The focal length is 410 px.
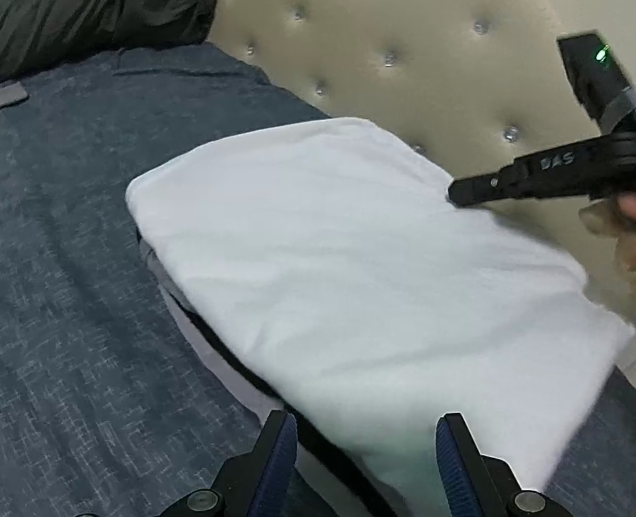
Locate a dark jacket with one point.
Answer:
(47, 8)

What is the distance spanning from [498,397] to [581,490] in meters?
0.255

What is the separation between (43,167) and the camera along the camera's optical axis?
1.438 feet

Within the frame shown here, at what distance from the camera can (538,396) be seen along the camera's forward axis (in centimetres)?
14.3

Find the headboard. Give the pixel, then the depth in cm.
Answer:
[364,21], 51.9 cm

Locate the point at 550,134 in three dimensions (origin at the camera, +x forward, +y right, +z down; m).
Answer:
(0.403, 0.253, -0.148)

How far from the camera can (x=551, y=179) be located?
0.636ft

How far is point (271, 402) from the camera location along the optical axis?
271 mm

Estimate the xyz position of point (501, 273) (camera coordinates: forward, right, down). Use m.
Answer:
(0.230, 0.107, 0.007)

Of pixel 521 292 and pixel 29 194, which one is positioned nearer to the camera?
pixel 521 292

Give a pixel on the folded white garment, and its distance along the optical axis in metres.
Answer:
[351,284], 0.222 metres

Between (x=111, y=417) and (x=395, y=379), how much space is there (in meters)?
0.227

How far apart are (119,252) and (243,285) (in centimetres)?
21.4

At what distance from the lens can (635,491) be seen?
27.3 centimetres

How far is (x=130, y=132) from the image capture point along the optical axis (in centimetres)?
51.6

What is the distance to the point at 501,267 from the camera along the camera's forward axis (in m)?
0.235

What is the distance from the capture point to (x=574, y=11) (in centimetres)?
33.9

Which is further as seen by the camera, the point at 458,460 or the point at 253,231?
the point at 253,231

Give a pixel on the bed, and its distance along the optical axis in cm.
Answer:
(27, 323), 29.7 cm

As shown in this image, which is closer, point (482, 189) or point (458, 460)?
point (458, 460)

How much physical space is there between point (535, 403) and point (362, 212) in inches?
6.72
